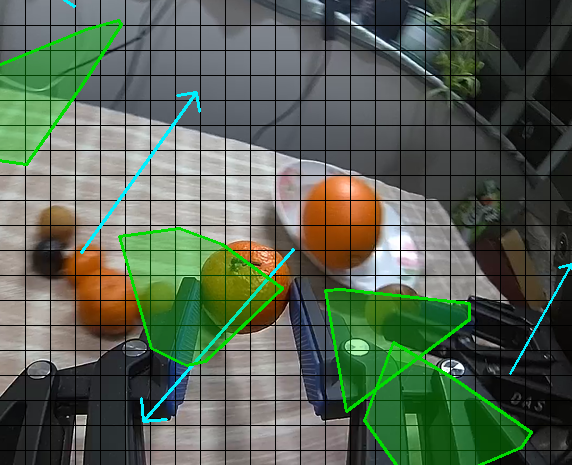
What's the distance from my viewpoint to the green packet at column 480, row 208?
About 0.854 m from the camera.

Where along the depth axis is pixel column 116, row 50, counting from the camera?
That's 0.375 m.

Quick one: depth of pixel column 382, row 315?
Around 0.173 m.

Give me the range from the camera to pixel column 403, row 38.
It's 0.587 m away.

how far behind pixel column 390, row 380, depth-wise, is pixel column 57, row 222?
0.098 m farther.

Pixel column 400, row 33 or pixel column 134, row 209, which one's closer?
Pixel column 134, row 209, by the look of it.

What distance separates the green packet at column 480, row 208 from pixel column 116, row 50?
I'd say 0.987 m.

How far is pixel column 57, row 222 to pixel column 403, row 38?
0.719 m or so.

